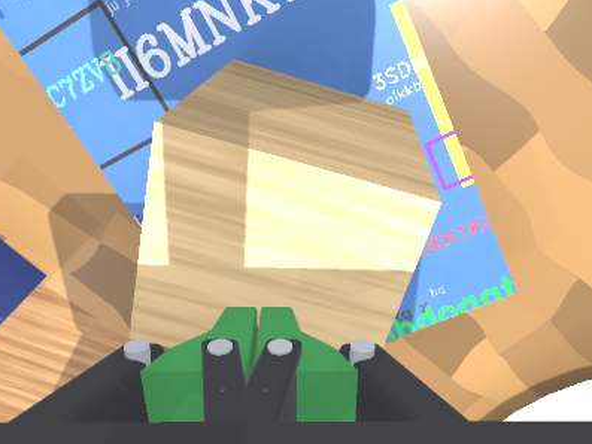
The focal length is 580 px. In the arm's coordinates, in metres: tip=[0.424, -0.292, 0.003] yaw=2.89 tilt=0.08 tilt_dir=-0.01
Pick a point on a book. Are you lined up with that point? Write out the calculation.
Book: at (266, 15)
Going straight down, the gripper lands at: (269, 304)
Offset right in the image ≈ -0.012 m
Offset up in the image ≈ 0.057 m
Image right, in the arm's axes = (cos(yaw), sin(yaw)) = (cos(2.89), sin(2.89)) = (-0.969, 0.249)
Image up, in the arm's axes = (-sin(yaw), cos(yaw)) = (-0.249, -0.969)
Move = offset right × image right + offset up × image up = -0.012 × (-0.969, 0.249) + 0.057 × (-0.249, -0.969) = (-0.003, -0.058) m
New position = tip + move = (0.424, -0.292) + (-0.003, -0.058) = (0.421, -0.350) m
Distance to move = √((-0.003)² + (-0.058)²) = 0.058 m
Lined up (within 0.02 m)? 0.058 ≥ 0.02, so no
